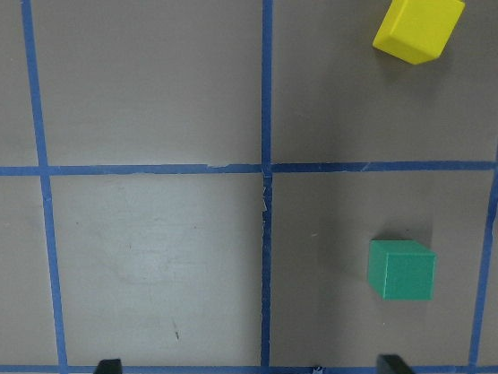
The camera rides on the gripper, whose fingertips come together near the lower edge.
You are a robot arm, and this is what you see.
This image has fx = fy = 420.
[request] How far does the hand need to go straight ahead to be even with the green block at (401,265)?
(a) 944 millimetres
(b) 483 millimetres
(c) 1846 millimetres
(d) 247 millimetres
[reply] d
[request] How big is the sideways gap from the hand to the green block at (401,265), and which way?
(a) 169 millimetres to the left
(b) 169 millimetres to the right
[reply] b
